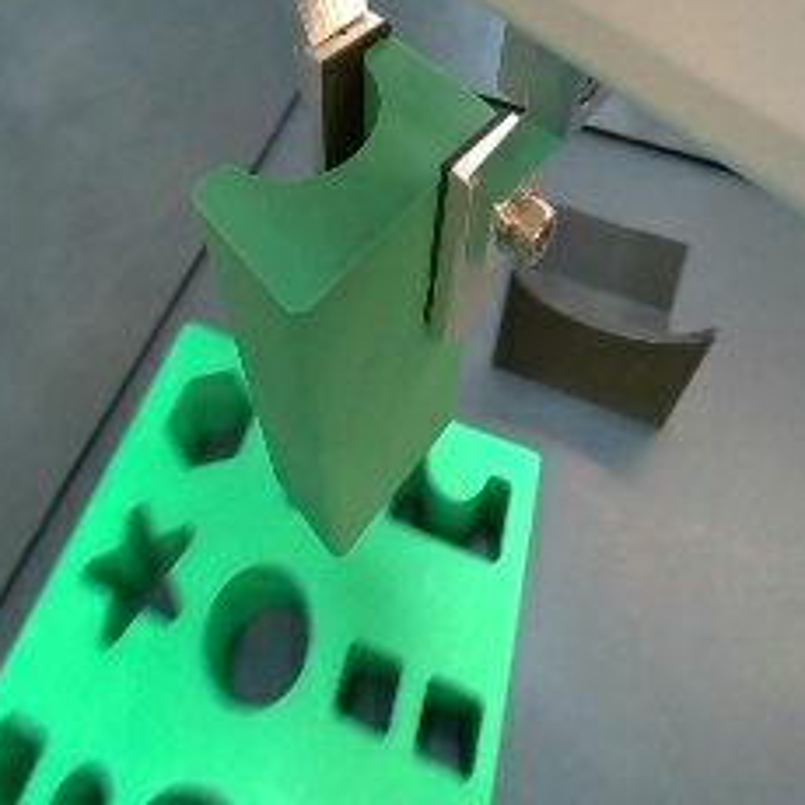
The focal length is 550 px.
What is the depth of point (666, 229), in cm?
46.1
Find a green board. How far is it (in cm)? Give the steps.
Pixel: (124, 680)
Edge pixels: (62, 562), (497, 727)
Span in pixels = √((497 - 62)² + (727 - 562)²) = 465 px
True span ≈ 22.6 cm
Distance = focal length × true span / span in pixels = 550 × 22.6 / 465 = 26.7 cm
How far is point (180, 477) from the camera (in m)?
0.306
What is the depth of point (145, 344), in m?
0.408
